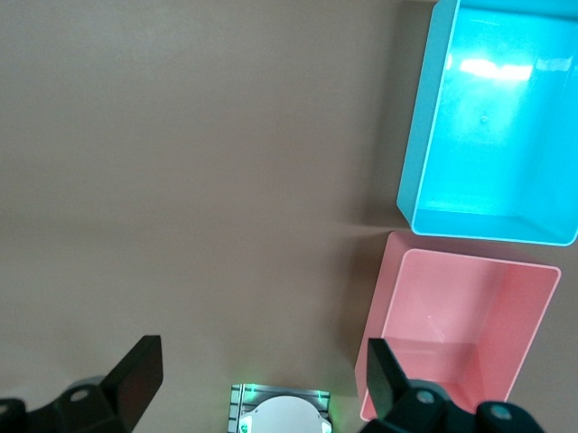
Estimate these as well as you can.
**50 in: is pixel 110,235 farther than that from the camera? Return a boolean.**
False

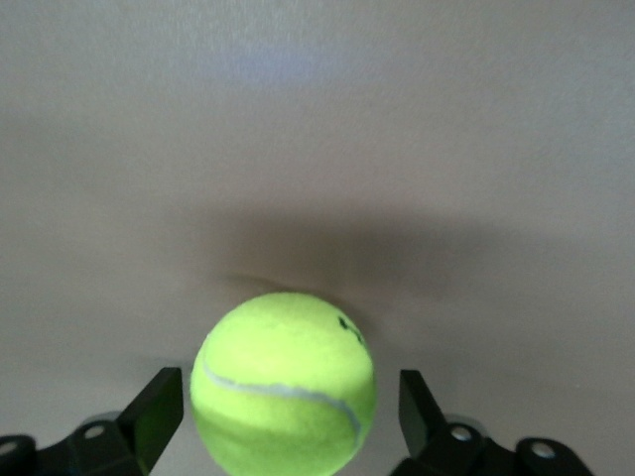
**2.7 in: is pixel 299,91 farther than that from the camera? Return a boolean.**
True

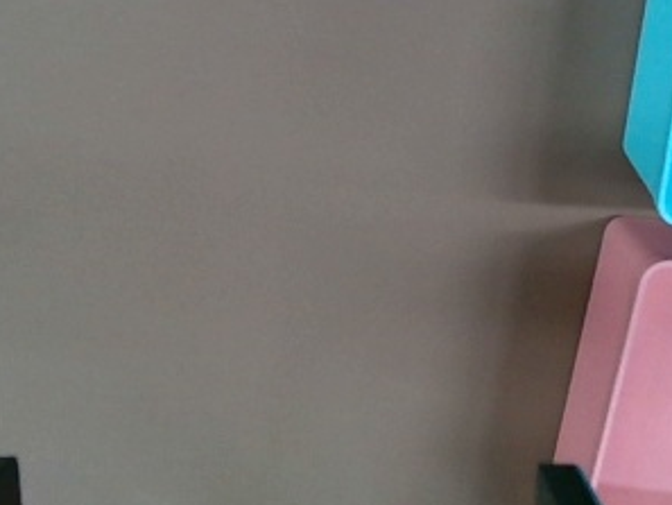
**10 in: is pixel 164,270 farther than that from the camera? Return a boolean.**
True

